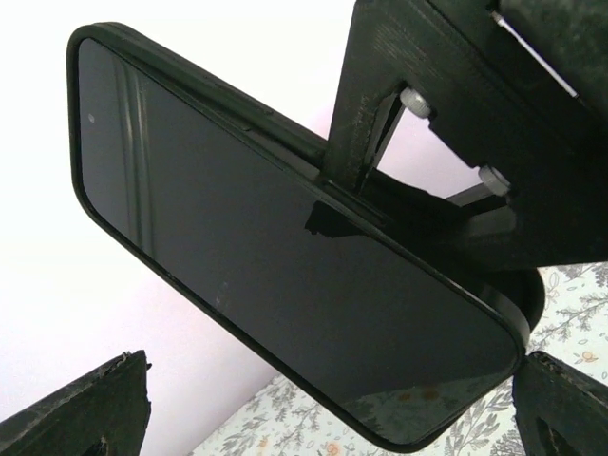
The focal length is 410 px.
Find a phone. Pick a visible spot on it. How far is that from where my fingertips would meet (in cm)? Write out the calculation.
Where the fingertips would meet: at (330, 375), depth ≈ 9.5 cm
Phone: at (389, 332), depth ≈ 10.7 cm
Ahead = object depth - fingertip depth = 10.7 - 9.5 = 1.2 cm
Right of the fingertips ≈ 1.6 cm
Down from the fingertips ≈ -0.7 cm
Total distance = √(ahead² + right² + down²) = √(1.2² + 1.6² + (-0.7)²) = 2.1 cm
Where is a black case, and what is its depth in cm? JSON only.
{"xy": [283, 142], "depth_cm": 10.1}
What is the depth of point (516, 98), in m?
0.06
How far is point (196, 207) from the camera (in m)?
0.12
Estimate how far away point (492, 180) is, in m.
0.08
